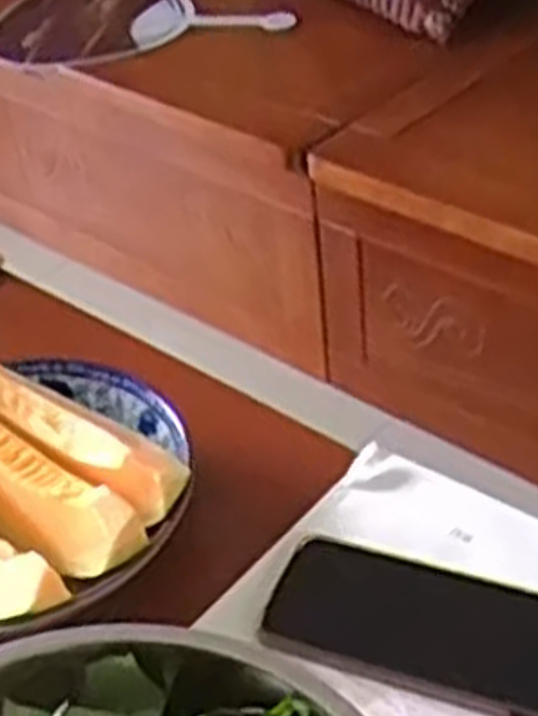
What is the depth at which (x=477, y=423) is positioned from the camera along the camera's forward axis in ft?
4.082

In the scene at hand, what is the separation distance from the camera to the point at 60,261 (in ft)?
5.499

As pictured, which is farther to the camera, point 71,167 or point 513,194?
point 71,167

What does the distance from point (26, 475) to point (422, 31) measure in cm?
85.3

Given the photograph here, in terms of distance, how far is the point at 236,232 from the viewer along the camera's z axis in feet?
4.448

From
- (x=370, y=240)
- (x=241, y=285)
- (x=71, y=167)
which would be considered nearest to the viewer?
(x=370, y=240)

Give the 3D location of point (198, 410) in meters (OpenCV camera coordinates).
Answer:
(-0.046, 0.035, 0.773)

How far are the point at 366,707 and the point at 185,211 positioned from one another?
93.4cm

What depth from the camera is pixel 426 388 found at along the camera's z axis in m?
1.276

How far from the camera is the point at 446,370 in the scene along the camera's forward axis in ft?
4.046

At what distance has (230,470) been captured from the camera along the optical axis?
2.436 feet

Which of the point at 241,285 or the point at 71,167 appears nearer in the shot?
the point at 241,285

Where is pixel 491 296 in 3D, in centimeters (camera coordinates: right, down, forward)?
(21.1, -5.7, 113.0)

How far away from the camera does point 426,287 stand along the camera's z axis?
46.94 inches

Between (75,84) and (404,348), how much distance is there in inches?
19.90

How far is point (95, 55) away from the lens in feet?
4.725

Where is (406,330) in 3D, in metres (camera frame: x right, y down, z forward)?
(0.144, -0.027, 1.245)

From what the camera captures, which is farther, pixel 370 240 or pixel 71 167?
pixel 71 167

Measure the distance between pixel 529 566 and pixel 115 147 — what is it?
3.163 ft

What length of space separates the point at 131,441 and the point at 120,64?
873 mm

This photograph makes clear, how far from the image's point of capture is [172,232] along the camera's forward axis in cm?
145.6

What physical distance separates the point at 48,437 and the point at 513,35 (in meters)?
0.953

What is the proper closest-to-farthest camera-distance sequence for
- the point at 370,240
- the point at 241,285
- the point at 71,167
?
the point at 370,240, the point at 241,285, the point at 71,167
